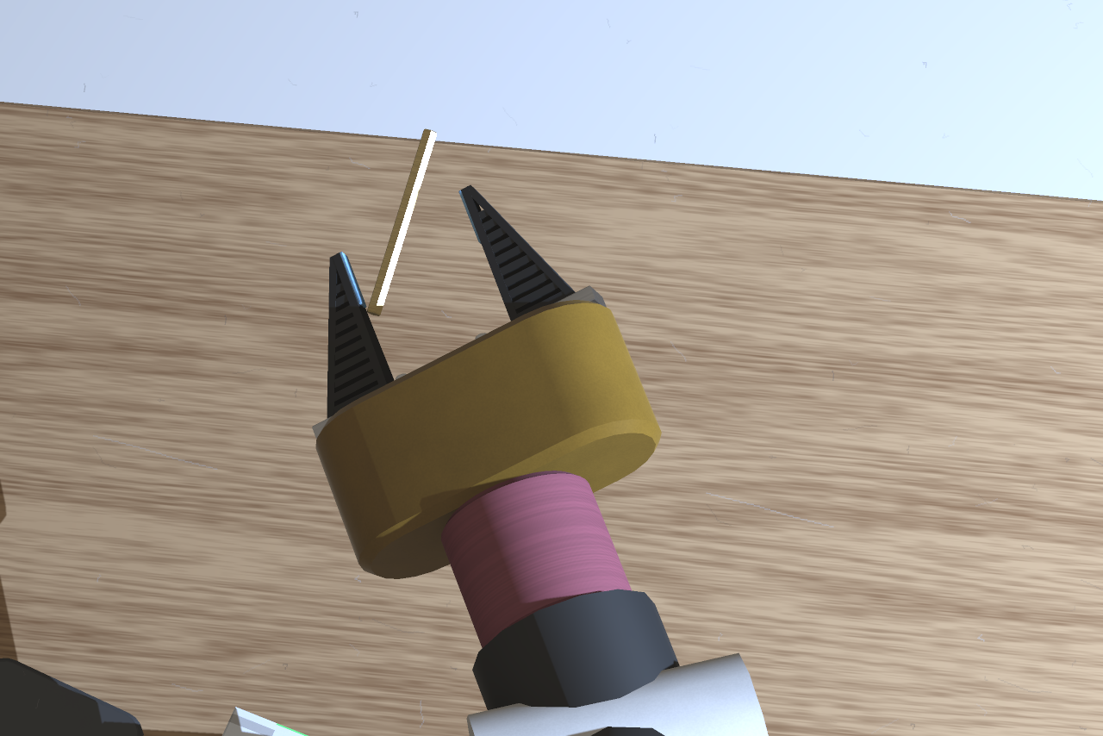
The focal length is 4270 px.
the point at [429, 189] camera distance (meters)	1.8
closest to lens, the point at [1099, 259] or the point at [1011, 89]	point at [1099, 259]
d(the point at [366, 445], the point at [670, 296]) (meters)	0.2
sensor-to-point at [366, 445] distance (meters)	1.6
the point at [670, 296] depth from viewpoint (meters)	1.8
